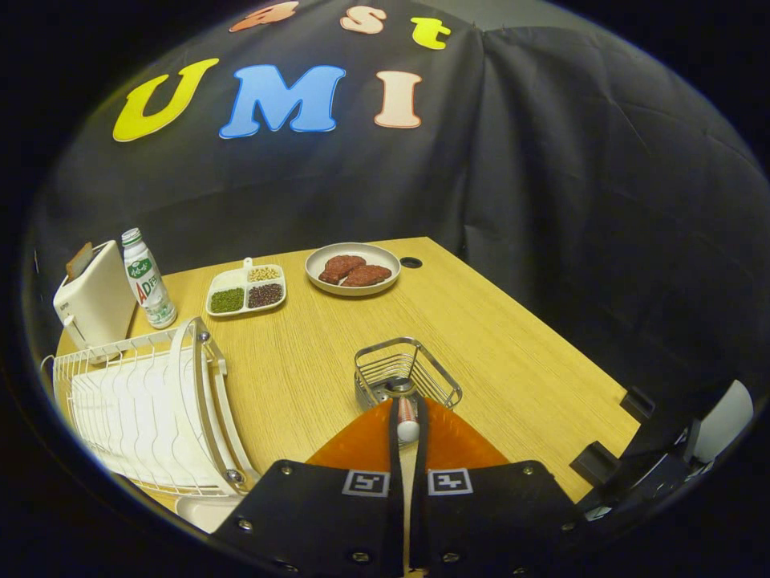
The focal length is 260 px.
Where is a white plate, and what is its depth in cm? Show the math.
Position in the image: (378, 255)
Endpoints: (305, 269), (400, 269)
Span in the image = 400 − 305 = 95 px
Physical span ≈ 18.2 cm
Depth = focal length × physical span / span in the image = 260 × 18.2 / 95 = 49.8 cm
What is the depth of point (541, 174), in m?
0.732
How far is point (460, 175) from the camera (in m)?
0.880
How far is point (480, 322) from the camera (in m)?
0.422
